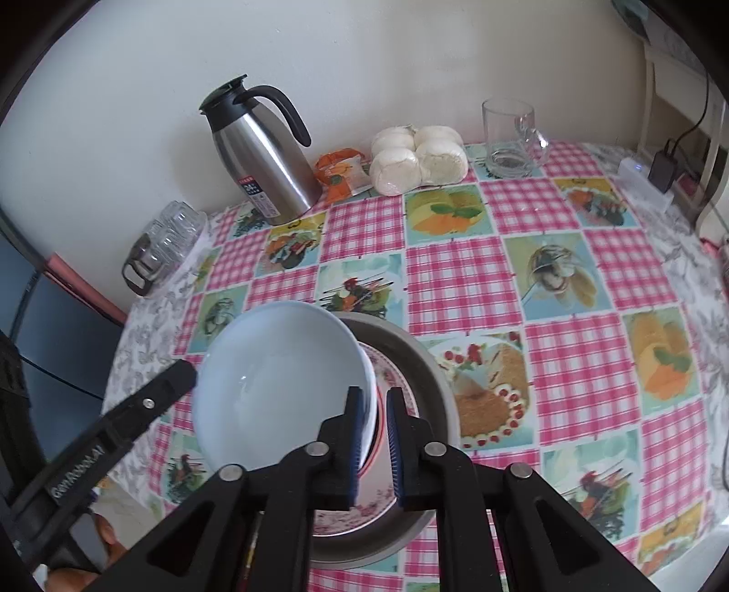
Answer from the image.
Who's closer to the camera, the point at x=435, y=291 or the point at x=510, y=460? the point at x=510, y=460
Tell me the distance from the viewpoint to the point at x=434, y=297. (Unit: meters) 0.307 meters
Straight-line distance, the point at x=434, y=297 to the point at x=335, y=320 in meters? 0.183 meters
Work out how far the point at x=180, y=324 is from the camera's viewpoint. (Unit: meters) 0.444 meters
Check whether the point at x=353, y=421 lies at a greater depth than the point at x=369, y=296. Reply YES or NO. NO
